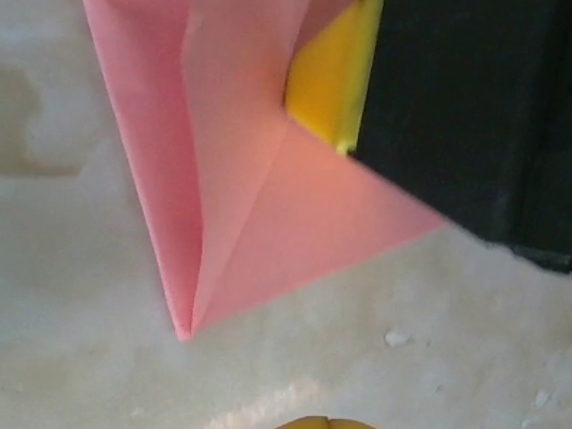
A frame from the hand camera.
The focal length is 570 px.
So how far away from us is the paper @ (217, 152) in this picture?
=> 0.144 metres.
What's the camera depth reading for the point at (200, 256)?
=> 0.143 metres.
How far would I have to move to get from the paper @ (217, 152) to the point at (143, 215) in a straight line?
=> 0.024 metres.
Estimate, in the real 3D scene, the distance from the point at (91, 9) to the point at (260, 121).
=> 0.046 metres.
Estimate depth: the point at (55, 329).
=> 0.128 metres.
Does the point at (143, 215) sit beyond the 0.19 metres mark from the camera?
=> Nope.
